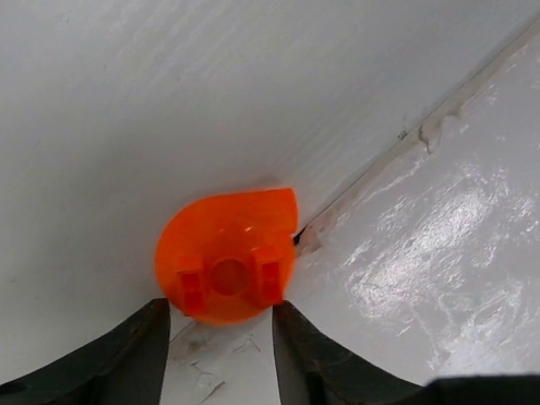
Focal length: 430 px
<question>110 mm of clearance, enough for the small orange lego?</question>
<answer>yes</answer>
